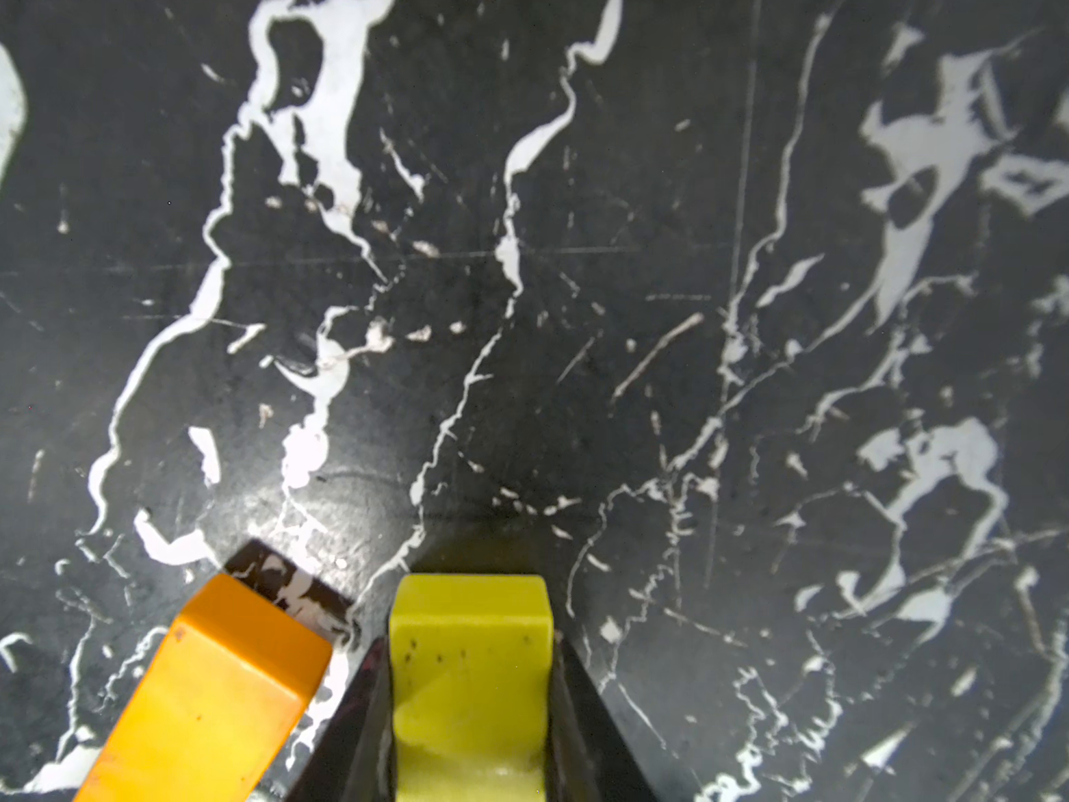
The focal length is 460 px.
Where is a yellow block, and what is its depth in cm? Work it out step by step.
Position in the image: (470, 626)
Edge pixels: (393, 688), (547, 688)
Size in pixels = 547 - 393 = 154 px
Physical size: about 2.6 cm
Distance from the camera = focal length * physical size / size in pixels = 460 * 2.6 / 154 = 7.8 cm
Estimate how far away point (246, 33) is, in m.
0.075
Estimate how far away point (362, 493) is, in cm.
9.0
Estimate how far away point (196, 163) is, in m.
0.079
